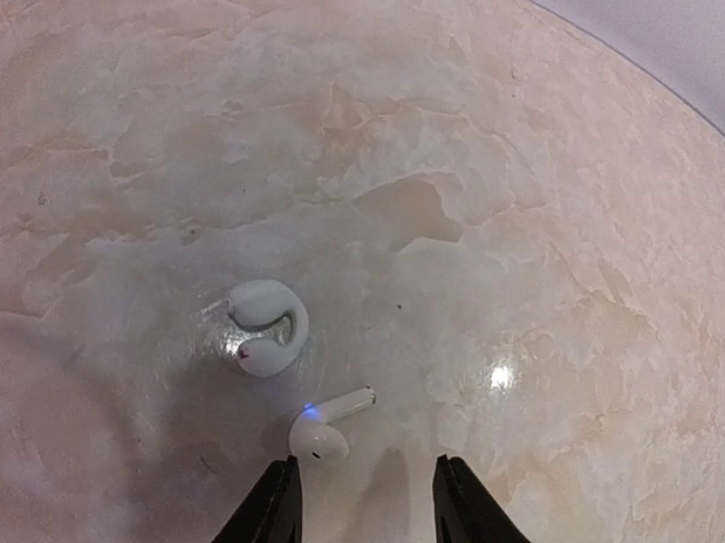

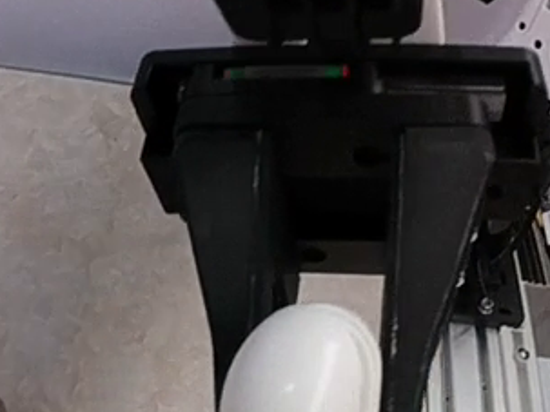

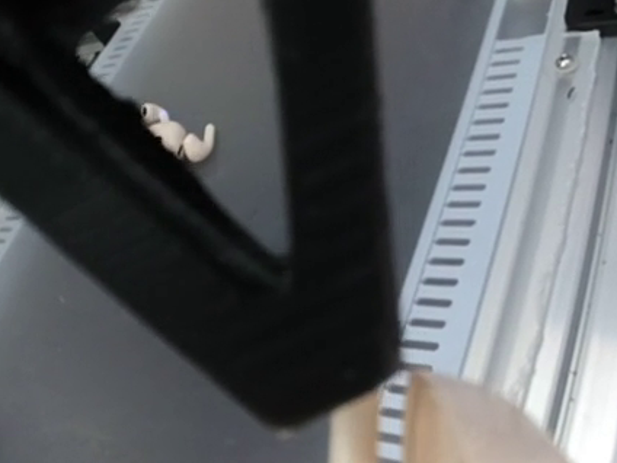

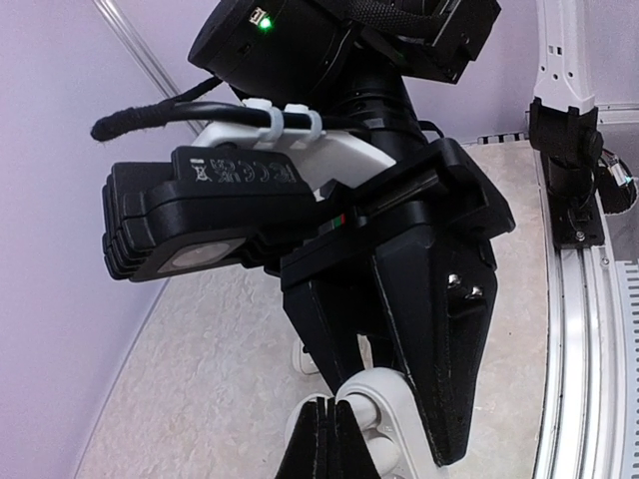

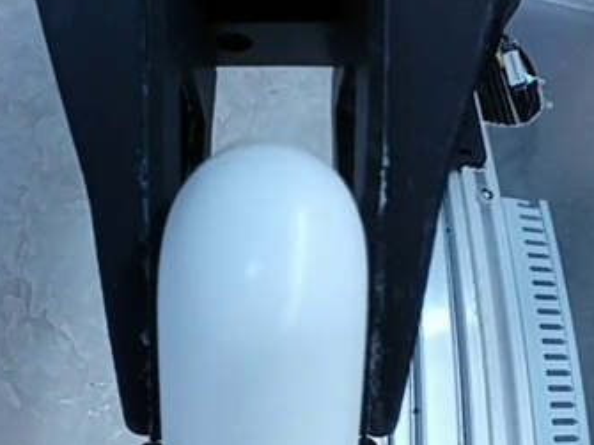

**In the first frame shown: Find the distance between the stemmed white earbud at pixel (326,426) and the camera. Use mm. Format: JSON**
{"estimate_mm": 123}

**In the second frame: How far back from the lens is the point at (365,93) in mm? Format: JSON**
{"estimate_mm": 138}

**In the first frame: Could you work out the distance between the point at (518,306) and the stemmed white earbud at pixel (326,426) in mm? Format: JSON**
{"estimate_mm": 87}

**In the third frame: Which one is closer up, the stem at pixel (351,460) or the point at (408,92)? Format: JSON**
{"estimate": "stem at pixel (351,460)"}

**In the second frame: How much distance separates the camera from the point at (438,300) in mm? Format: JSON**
{"estimate_mm": 118}

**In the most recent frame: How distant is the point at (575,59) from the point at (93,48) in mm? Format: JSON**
{"estimate_mm": 585}

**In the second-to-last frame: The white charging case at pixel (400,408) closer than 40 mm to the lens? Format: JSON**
{"estimate": false}

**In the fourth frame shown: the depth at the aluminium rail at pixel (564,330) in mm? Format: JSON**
{"estimate_mm": 308}

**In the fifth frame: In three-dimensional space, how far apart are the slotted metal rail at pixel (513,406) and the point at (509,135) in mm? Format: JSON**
{"estimate_mm": 225}

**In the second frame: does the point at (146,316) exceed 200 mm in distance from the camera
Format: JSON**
{"estimate": true}

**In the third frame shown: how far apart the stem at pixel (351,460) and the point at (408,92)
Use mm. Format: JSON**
{"estimate_mm": 356}

